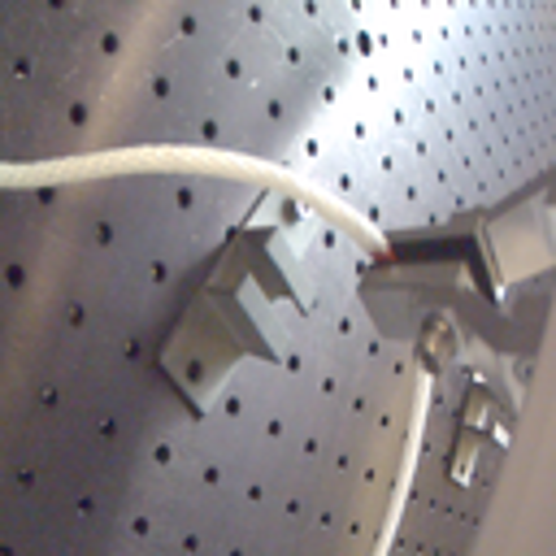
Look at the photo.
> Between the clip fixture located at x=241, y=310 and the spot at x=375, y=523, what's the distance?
152 millimetres
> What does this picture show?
A pale cord runs across a perforated metal board to a grey block-like device, with metal brackets mounted on the board nearby.
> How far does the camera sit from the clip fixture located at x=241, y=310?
169 millimetres
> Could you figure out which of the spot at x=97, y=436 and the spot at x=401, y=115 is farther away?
The spot at x=401, y=115
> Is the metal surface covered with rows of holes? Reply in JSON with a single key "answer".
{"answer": "yes"}
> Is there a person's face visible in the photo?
No, there is no face visible in the photo.
